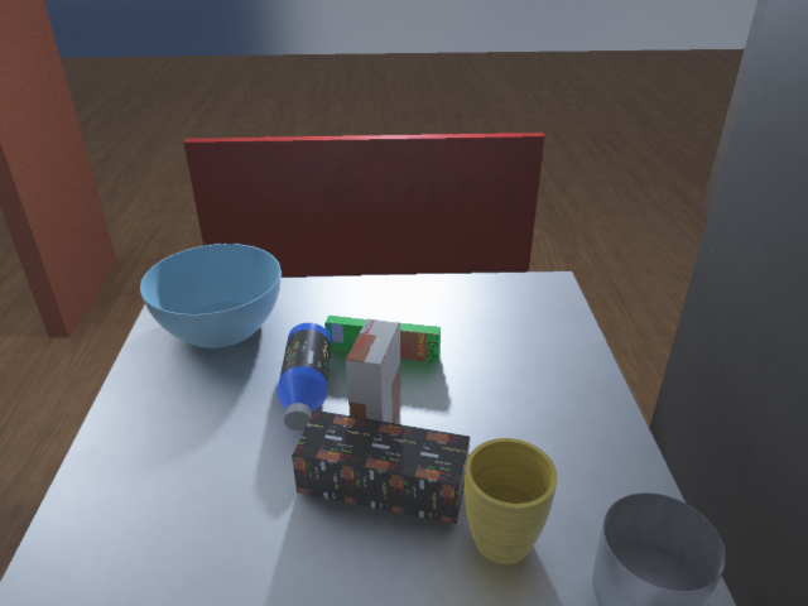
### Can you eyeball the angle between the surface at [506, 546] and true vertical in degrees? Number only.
10

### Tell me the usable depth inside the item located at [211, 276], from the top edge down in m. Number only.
0.078

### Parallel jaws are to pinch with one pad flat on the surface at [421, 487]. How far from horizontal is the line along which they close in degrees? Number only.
0

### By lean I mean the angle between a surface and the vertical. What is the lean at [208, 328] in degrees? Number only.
16

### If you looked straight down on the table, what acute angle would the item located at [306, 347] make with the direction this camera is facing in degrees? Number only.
1

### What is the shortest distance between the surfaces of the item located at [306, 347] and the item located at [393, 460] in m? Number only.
0.013

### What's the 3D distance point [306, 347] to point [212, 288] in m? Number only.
0.258

